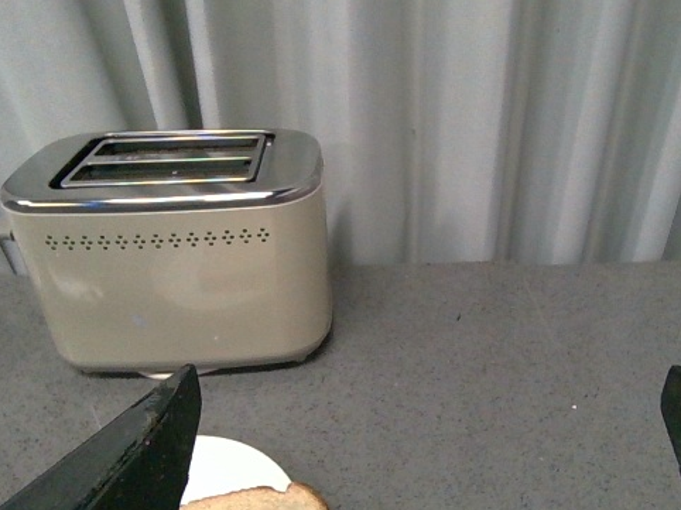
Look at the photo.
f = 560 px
What's nearer the camera in this picture, the spot at column 157, row 105 or the spot at column 209, row 311? -> spot at column 209, row 311
Estimate, in the real 3D scene, the distance from the spot at column 202, row 264 to the spot at column 288, row 264. Answer in cm. Number only. -> 6.8
does the camera sit more than 64 cm from the spot at column 372, row 455 -> No
Which of the spot at column 202, row 264 and the spot at column 383, row 204 is at the front, depth-wise? -> spot at column 202, row 264
